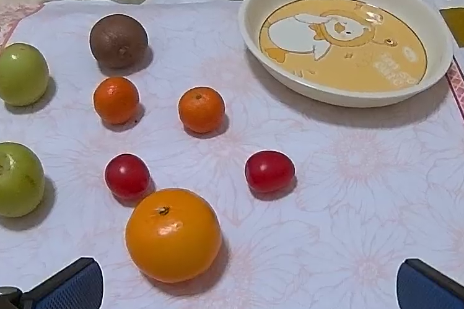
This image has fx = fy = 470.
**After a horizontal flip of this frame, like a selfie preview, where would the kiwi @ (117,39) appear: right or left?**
right

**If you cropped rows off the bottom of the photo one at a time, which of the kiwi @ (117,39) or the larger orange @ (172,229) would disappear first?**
the larger orange

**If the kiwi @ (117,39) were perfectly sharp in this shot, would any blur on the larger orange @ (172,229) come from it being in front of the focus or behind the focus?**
in front of the focus

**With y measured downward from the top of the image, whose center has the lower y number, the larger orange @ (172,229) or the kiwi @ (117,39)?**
the kiwi

